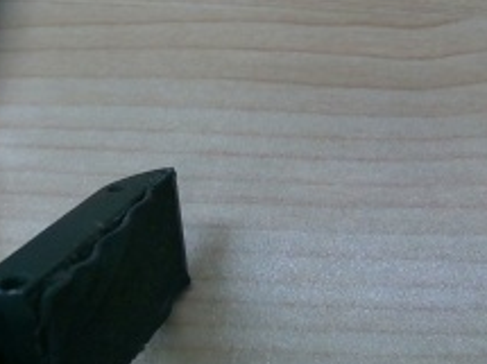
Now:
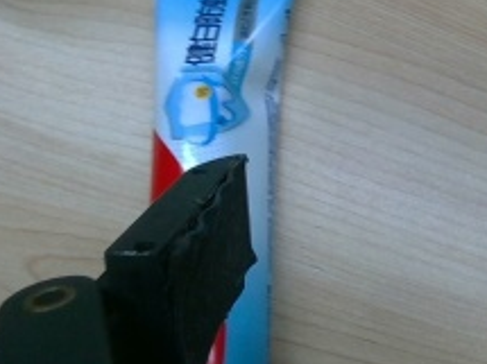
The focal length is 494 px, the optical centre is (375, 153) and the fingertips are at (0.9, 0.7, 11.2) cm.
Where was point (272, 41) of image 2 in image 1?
out of view
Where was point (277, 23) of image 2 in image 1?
out of view
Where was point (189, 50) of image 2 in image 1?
out of view
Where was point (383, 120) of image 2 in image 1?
[170, 118]
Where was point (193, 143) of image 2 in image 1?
out of view
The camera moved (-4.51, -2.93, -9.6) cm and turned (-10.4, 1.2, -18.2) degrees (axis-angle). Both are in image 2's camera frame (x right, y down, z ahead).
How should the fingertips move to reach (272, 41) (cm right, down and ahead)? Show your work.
Same point in image 1: out of view, so can't triangulate
Depth by eye ≈ 18.9 cm
Right of the camera = (x − centre x) × depth / focal length = (272 − 375) × 18.9 / 494 = -3.9 cm
Down from the camera = (y − centre y) × depth / focal length = (41 − 153) × 18.9 / 494 = -4.3 cm
Offset = (right, down, depth) − fingertips = (-3.9, -4.3, 18.9) − (0.9, 0.7, 11.2) = (-4.8, -5.0, 7.7) cm
Would the fingertips close on that exact spot? no
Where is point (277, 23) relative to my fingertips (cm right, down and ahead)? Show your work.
Same point in image 1: out of view, so can't triangulate
Depth by eye ≈ 19.2 cm
Right of the camera = (x − centre x) × depth / focal length = (277 − 375) × 19.2 / 494 = -3.8 cm
Down from the camera = (y − centre y) × depth / focal length = (23 − 153) × 19.2 / 494 = -5.1 cm
Offset = (right, down, depth) − fingertips = (-3.8, -5.1, 19.2) − (0.9, 0.7, 11.2) = (-4.7, -5.8, 8.0) cm
Would the fingertips close on that exact spot? no
